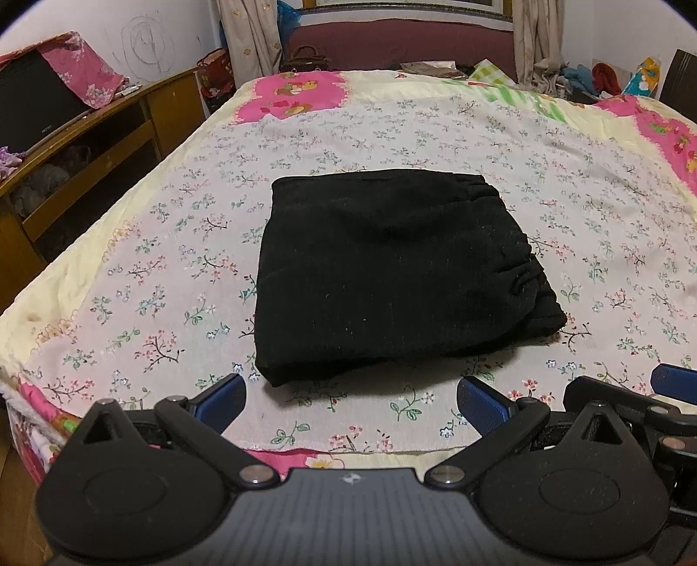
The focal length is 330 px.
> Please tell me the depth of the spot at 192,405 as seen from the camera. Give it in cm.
9.6 cm from the camera.
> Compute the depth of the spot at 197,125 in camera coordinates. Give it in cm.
About 115.6 cm.
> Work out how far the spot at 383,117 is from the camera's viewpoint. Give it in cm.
I'd say 63.3 cm.
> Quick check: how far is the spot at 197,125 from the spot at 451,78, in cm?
Roughly 147.6 cm.
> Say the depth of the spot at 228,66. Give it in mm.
1676 mm or so.
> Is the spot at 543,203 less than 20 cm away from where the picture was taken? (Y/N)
N.
